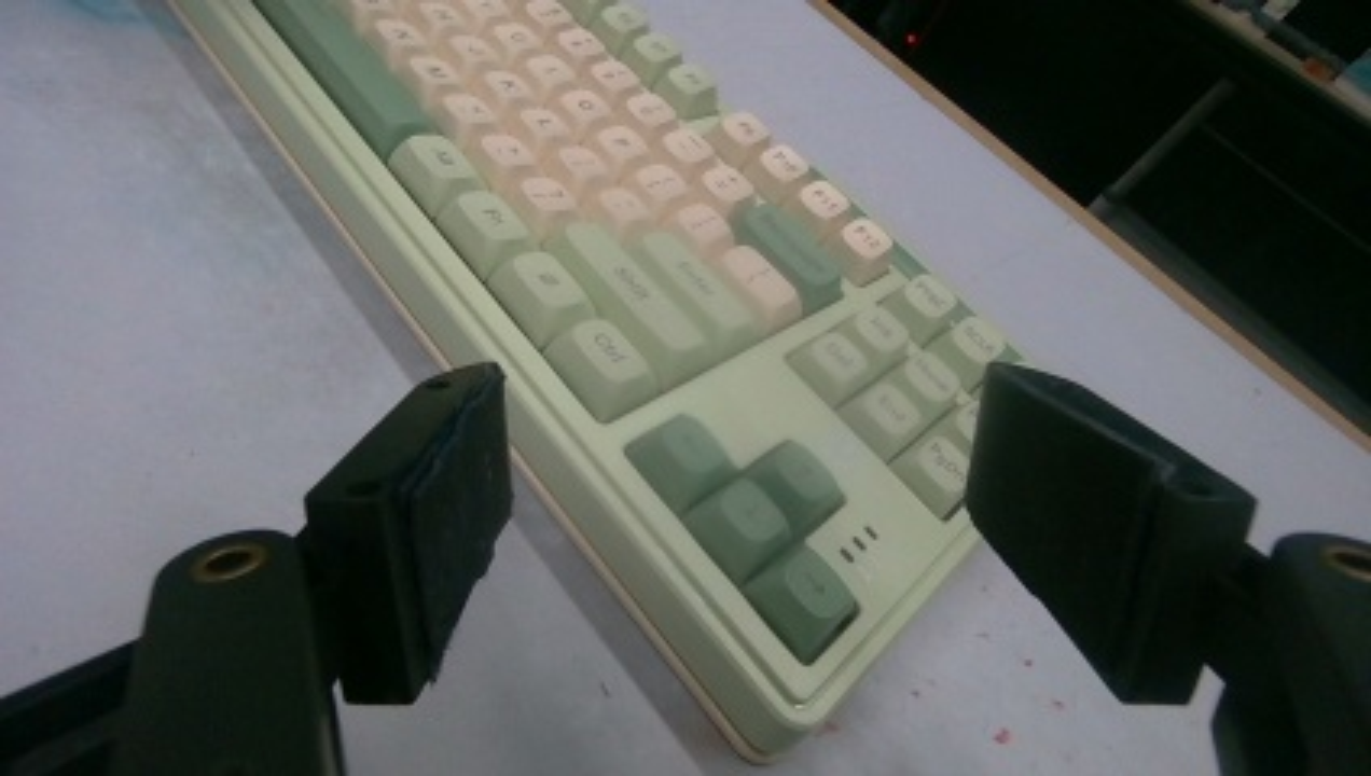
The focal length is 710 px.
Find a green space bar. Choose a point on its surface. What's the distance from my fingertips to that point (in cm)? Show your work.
Where the fingertips would meet: pixel (739, 428), depth ≈ 11.2 cm
Green space bar: pixel (370, 95), depth ≈ 18.5 cm
Ahead = object depth - fingertip depth = 18.5 - 11.2 = 7.3 cm
Right of the fingertips ≈ -9.2 cm
Down from the fingertips ≈ -8.4 cm
Straight-line distance = √(ahead² + right² + down²) = √(7.3² + (-9.2)² + (-8.4)²) = 14.4 cm
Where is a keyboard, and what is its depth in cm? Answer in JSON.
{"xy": [612, 244], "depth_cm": 18.2}
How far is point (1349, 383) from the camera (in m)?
1.317
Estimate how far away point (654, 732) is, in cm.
13.9
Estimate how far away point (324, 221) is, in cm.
18.9
